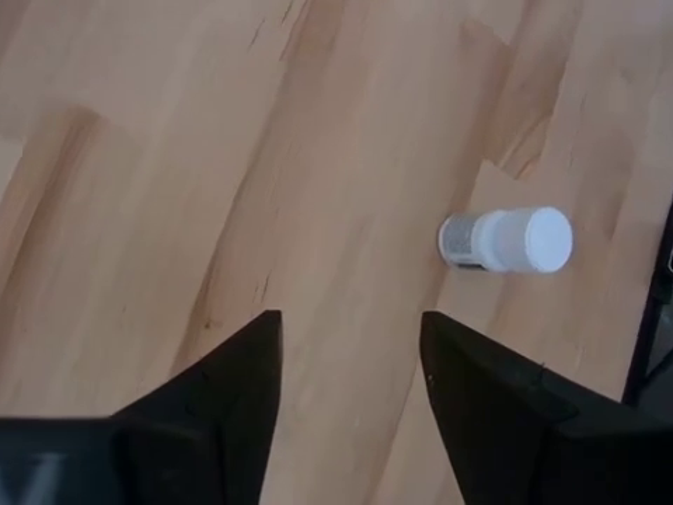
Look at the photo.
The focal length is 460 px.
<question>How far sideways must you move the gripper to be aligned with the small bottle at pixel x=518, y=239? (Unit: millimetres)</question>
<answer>right: 90 millimetres</answer>
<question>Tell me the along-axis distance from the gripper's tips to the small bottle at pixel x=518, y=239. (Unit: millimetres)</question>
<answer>120 millimetres</answer>
